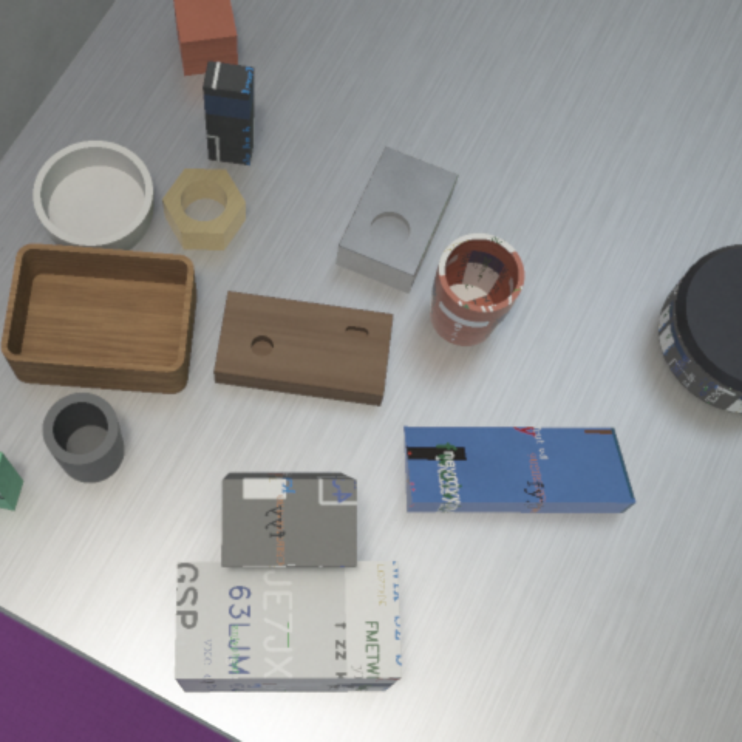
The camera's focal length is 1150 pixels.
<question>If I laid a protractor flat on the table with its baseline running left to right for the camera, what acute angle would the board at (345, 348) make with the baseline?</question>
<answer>7°</answer>
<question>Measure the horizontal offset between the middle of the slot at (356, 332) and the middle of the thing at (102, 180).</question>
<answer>6.3 in</answer>
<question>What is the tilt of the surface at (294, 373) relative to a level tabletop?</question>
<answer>1°</answer>
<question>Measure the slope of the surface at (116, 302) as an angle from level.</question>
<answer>0°</answer>
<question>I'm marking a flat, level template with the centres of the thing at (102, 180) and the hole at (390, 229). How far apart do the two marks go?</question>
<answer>6.3 in</answer>
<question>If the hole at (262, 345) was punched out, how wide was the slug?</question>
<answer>0.5 in</answer>
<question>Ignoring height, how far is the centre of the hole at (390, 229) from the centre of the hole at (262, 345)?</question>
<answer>3.7 in</answer>
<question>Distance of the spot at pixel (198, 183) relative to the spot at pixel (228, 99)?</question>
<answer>2.1 in</answer>
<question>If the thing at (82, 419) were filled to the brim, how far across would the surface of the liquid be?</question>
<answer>1.0 in</answer>
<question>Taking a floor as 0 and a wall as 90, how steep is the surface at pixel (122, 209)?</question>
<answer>0°</answer>
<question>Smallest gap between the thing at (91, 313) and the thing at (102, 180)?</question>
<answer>0.3 in</answer>
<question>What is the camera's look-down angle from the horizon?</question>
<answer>69°</answer>
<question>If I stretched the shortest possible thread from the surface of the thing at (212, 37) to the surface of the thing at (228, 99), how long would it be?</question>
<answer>1.7 in</answer>
